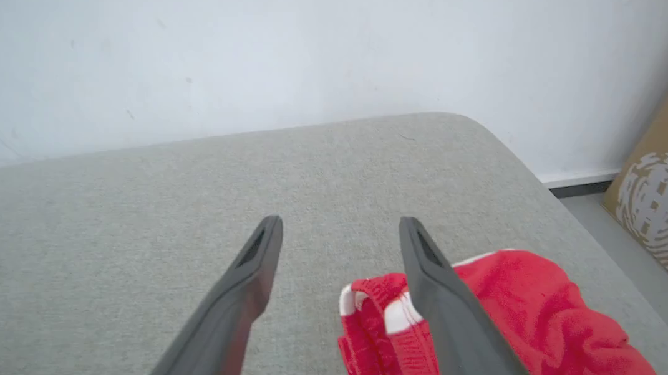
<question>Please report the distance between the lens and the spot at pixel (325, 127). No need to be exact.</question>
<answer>44 centimetres</answer>
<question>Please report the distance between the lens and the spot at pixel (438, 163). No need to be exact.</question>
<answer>35 centimetres</answer>
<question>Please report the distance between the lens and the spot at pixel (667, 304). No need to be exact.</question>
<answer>57 centimetres</answer>
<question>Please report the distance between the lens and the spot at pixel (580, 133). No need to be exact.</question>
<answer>67 centimetres</answer>
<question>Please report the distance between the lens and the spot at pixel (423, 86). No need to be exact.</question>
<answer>56 centimetres</answer>
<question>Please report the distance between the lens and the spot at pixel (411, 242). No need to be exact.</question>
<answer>10 centimetres</answer>
